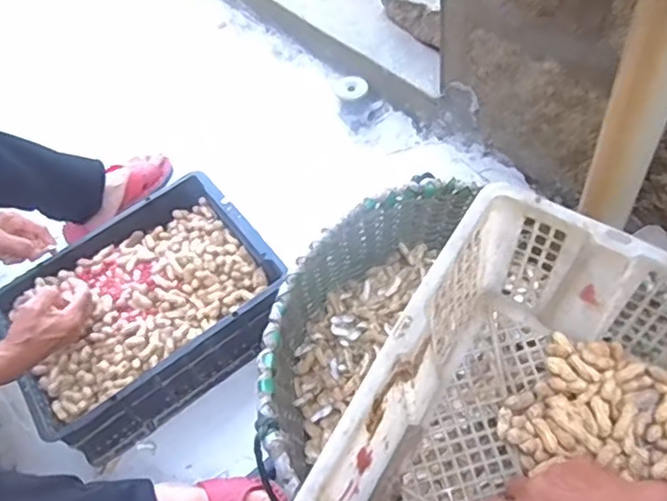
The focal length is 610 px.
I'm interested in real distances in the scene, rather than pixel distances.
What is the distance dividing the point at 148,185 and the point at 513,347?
2.860ft

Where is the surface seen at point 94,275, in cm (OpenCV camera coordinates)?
(-38.9, 4.2, 103.8)

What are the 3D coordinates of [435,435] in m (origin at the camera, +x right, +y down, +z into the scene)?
(0.099, 0.179, 0.582)

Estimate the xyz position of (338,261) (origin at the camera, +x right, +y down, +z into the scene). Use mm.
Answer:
(7, 14, 786)

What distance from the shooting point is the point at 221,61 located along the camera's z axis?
1540 mm

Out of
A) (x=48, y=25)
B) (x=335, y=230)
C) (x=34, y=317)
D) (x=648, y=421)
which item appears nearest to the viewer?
(x=648, y=421)

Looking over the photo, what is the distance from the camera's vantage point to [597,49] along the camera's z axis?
0.83 metres

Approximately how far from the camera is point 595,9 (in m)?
0.79

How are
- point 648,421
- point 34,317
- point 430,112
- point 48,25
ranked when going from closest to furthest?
point 648,421, point 34,317, point 430,112, point 48,25

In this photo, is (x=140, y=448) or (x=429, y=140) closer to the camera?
(x=140, y=448)

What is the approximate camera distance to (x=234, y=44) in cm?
152.9

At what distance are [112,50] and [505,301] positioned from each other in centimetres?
139.6

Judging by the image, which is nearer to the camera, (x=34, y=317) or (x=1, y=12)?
(x=34, y=317)

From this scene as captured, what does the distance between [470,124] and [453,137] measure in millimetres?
56

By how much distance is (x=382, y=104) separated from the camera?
1.22 m

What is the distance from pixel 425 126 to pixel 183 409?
0.69 meters

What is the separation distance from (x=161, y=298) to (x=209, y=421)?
206 mm

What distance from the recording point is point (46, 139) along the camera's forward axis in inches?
61.59

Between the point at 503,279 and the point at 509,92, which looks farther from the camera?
the point at 509,92

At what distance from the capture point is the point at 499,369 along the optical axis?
24.02 inches

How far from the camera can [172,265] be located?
1013 mm

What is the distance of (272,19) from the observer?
146.6 cm

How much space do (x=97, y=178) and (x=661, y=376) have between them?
983mm
